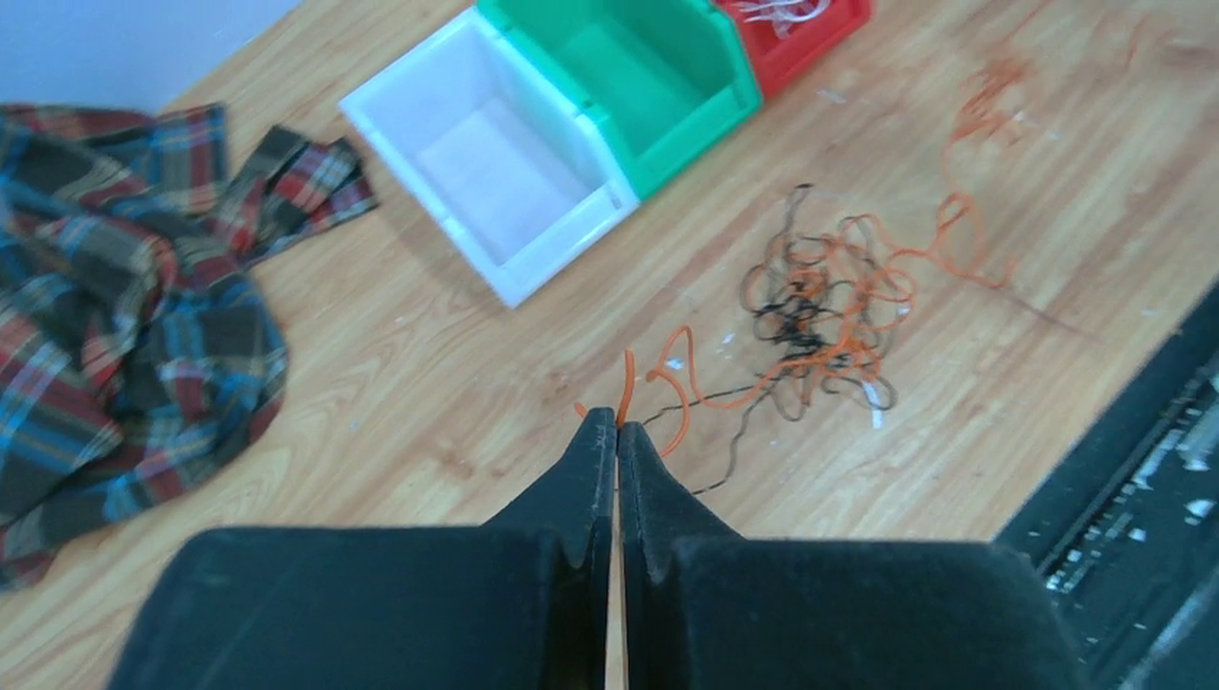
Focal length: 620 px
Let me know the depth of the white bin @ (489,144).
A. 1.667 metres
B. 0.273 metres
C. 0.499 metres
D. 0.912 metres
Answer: C. 0.499 metres
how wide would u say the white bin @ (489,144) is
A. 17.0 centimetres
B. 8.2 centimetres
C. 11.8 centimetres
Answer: C. 11.8 centimetres
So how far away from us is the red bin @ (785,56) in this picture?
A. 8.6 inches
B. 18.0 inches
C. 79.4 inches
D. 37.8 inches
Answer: B. 18.0 inches
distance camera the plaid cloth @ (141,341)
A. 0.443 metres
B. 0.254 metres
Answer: A. 0.443 metres
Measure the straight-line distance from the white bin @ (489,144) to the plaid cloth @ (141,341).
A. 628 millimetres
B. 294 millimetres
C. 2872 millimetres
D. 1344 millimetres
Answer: B. 294 millimetres
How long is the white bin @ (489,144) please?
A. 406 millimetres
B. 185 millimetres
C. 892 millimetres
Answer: B. 185 millimetres
